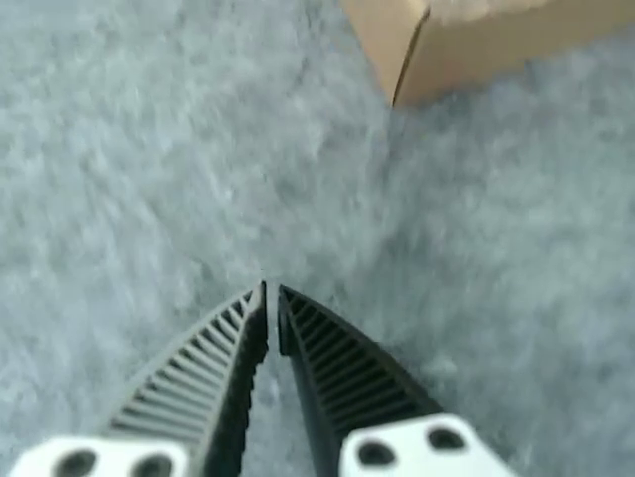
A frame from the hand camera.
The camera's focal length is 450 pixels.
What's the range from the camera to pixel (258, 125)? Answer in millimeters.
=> 189 mm.
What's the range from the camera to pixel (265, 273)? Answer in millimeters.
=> 172 mm.
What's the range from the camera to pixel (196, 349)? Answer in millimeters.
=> 105 mm.
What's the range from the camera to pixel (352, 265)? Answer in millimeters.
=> 173 mm.
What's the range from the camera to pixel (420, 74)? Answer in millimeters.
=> 179 mm.
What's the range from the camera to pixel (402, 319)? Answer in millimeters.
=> 168 mm.
